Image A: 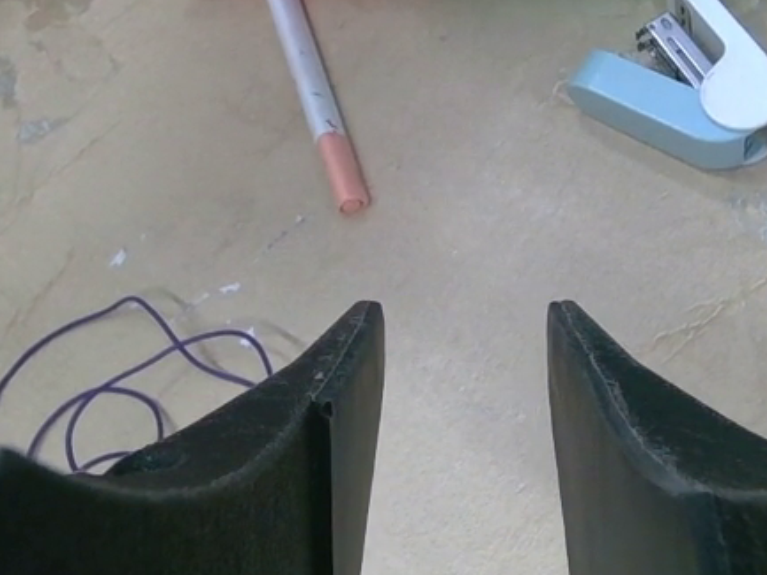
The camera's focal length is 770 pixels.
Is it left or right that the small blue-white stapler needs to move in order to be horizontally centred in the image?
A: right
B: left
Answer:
B: left
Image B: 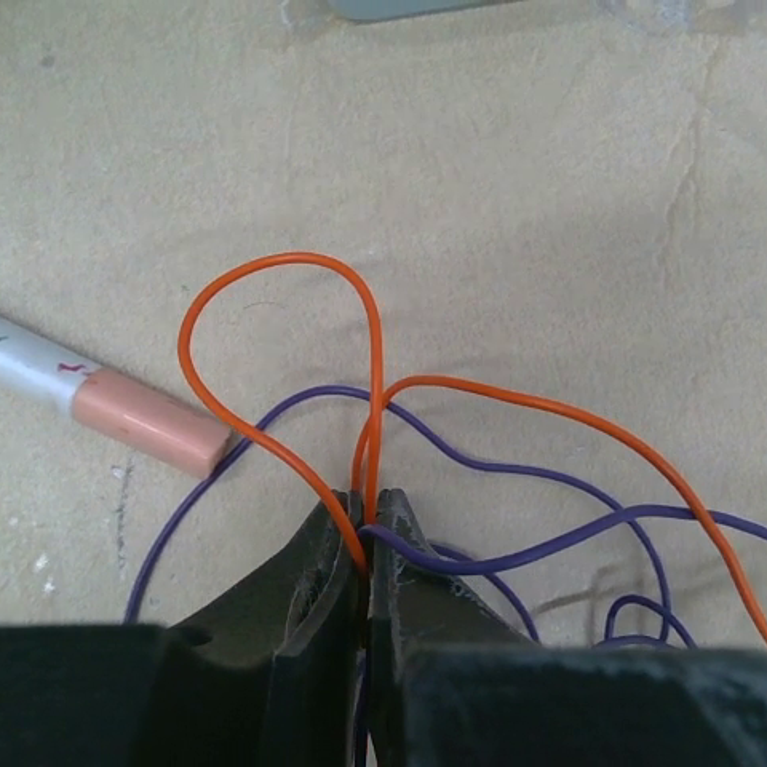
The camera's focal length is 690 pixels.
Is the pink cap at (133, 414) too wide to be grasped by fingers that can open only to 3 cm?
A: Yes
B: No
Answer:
B: No
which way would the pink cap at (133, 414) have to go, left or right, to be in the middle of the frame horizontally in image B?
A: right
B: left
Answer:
A: right
